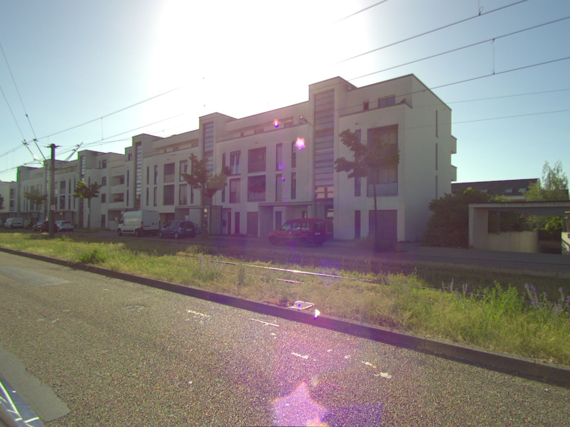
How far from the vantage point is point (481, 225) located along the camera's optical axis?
21001mm

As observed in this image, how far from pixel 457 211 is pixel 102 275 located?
2105cm

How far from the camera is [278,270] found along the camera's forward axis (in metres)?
10.6

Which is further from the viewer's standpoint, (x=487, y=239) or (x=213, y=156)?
(x=213, y=156)

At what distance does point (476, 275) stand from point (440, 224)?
540 inches

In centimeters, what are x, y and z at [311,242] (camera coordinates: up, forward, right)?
(-166, 2132, 158)

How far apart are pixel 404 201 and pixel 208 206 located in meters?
18.4

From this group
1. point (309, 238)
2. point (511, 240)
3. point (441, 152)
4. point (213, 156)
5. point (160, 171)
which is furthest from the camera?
point (160, 171)

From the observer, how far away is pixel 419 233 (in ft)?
90.9

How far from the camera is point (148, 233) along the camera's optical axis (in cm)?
3433

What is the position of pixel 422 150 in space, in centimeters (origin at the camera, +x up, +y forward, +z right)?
(491, 2836, 1098)

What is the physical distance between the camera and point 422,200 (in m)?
28.2

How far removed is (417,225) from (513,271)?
16807mm

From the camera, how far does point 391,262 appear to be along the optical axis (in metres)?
13.1

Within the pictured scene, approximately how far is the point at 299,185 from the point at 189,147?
824 inches

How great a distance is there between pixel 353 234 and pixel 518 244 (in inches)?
521

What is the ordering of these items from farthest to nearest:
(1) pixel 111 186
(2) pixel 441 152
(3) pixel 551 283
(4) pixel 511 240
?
(1) pixel 111 186 → (2) pixel 441 152 → (4) pixel 511 240 → (3) pixel 551 283

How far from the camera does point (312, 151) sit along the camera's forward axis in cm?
3073

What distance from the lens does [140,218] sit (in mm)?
33805

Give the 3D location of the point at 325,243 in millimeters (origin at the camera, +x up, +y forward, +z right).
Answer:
(-2031, 24425, 2820)

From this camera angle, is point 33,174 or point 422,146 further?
point 33,174

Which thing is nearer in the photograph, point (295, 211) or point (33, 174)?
point (295, 211)

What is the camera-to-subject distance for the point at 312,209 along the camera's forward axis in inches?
1046
